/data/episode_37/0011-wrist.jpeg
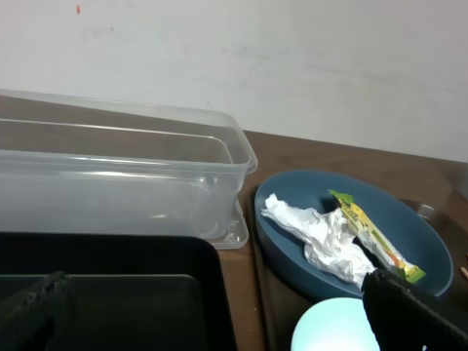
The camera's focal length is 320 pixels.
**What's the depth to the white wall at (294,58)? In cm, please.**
55.5 cm

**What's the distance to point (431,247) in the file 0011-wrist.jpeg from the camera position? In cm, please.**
33.9 cm

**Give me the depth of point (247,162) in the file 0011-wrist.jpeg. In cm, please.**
30.3 cm

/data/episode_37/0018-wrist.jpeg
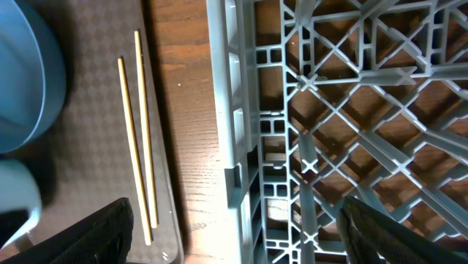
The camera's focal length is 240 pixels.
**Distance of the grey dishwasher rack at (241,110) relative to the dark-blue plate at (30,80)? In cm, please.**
30.7 cm

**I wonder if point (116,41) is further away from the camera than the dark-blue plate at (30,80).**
No

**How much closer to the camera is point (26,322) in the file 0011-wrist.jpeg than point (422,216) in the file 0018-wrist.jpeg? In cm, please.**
16.0 cm

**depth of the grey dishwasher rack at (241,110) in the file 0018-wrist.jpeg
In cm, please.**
18.1 cm

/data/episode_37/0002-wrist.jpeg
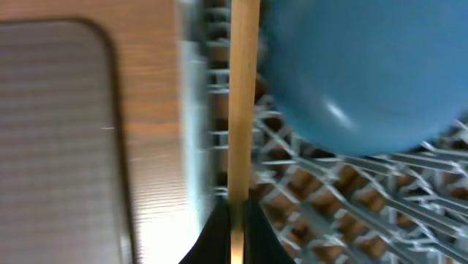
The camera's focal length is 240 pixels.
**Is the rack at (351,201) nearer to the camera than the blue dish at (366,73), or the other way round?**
The blue dish

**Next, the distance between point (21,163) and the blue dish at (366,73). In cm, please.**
35.8 cm

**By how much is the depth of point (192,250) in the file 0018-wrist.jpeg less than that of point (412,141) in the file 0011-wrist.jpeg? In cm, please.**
35.2 cm

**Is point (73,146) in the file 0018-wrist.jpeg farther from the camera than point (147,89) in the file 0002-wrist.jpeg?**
Yes

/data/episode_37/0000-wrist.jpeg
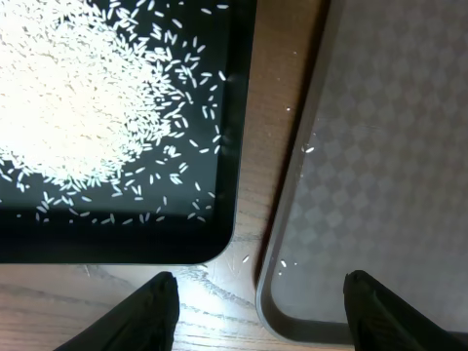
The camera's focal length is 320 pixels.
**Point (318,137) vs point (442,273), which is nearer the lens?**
Point (318,137)

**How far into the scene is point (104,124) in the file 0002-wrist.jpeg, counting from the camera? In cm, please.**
26.7 cm

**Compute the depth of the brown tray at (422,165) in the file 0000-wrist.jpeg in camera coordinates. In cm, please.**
24.5 cm

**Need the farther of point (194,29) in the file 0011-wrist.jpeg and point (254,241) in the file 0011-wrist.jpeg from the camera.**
Point (194,29) in the file 0011-wrist.jpeg

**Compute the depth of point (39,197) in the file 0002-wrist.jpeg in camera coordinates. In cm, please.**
26.7 cm

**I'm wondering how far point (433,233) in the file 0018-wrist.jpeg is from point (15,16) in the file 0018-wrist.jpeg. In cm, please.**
51.8 cm

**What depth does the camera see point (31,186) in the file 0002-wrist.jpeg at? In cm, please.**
26.7 cm

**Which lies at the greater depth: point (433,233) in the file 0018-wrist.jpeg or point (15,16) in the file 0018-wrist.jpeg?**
Point (15,16) in the file 0018-wrist.jpeg

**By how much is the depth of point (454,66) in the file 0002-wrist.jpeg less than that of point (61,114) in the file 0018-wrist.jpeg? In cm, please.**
13.1 cm

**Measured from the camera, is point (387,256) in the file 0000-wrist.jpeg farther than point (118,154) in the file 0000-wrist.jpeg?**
Yes

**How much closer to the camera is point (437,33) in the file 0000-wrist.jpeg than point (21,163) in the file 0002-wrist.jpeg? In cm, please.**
4.3 cm

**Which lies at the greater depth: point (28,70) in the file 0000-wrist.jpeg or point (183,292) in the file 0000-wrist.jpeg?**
Point (183,292) in the file 0000-wrist.jpeg

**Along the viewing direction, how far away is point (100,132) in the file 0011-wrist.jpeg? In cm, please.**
44.6 cm

